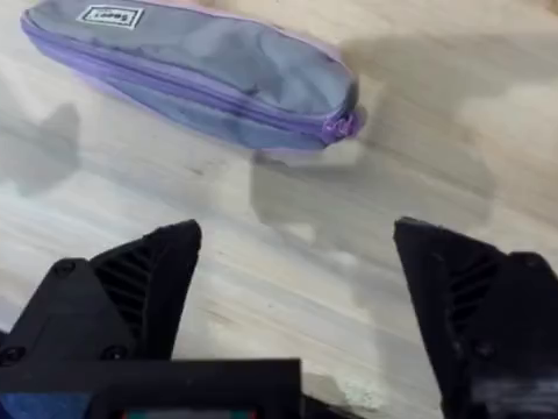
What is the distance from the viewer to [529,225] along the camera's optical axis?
338 millimetres

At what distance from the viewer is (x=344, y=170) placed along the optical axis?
34.7 cm

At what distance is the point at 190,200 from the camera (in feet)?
1.23

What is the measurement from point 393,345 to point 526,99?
23.5 centimetres

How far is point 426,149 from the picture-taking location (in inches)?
13.06

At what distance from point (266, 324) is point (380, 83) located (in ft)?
0.78

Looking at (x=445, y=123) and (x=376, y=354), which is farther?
(x=376, y=354)

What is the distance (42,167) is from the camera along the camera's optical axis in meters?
0.39

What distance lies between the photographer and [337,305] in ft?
1.26

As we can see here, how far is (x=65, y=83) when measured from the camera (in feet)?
1.18

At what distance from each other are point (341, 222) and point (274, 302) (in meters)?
0.10

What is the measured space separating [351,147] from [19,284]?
1.137 feet

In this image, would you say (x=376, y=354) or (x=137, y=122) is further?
(x=376, y=354)

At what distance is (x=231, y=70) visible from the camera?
0.828 feet

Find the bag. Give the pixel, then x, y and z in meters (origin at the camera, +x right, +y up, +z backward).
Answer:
(191, 64), at (-0.051, 0.084, -0.248)

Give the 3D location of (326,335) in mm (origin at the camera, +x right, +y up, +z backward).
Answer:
(44, -118, -396)

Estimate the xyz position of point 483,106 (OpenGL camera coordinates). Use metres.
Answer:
(0.155, 0.078, -0.315)

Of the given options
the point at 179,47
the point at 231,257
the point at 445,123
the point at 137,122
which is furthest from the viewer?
the point at 231,257
